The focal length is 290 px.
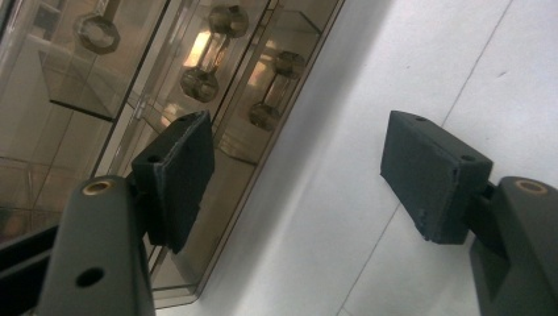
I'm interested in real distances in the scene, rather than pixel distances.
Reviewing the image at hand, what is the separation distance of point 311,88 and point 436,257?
8.7 centimetres

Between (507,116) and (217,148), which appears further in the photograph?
(217,148)

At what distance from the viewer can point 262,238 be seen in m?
0.137

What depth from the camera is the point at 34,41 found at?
7.4cm

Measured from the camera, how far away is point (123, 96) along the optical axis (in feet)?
0.304

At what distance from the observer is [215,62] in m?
0.102

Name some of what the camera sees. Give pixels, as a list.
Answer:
- smoky transparent box (130, 99)

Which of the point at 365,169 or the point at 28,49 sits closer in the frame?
the point at 28,49

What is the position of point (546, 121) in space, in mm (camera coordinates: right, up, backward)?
(74, 10, -79)

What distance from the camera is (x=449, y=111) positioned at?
9.6cm

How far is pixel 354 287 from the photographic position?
0.103 meters

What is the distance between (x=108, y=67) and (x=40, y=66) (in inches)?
0.64

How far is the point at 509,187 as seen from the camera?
62mm

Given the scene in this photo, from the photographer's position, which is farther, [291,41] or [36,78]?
[291,41]

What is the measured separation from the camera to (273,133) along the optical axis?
13.9 centimetres

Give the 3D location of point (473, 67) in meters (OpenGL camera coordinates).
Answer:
(0.064, 0.030, -0.094)

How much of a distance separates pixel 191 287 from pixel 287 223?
0.064 meters

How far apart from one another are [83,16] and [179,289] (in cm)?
12.3
